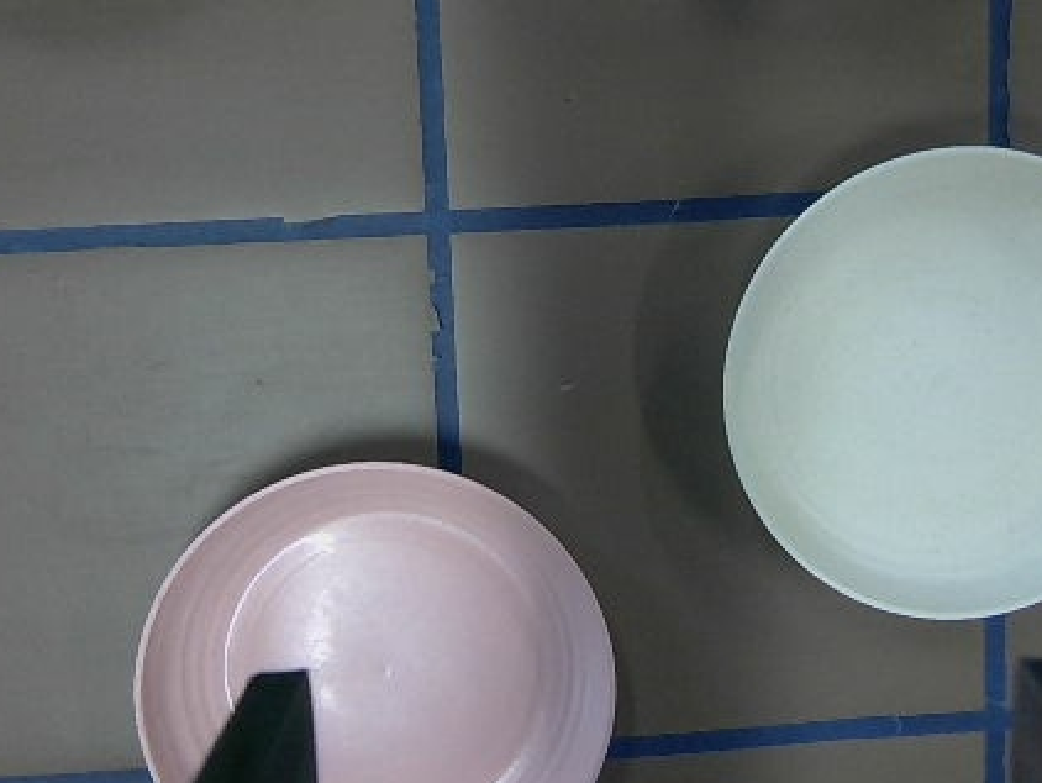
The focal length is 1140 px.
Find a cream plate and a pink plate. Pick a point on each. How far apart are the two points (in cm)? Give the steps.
Cream plate: at (959, 381), depth: about 50.5 cm
Pink plate: at (376, 658), depth: about 51.1 cm
Gap in the image plane: about 28.7 cm
Depth gap = 51.1 - 50.5 = 0.6 cm
Total distance = sqrt(gap in the image plane^2 + depth gap^2) = sqrt(28.7^2 + 0.6^2) = 28.7 cm
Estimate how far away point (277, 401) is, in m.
0.497
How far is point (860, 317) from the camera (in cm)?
49.9
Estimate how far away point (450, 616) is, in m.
0.510
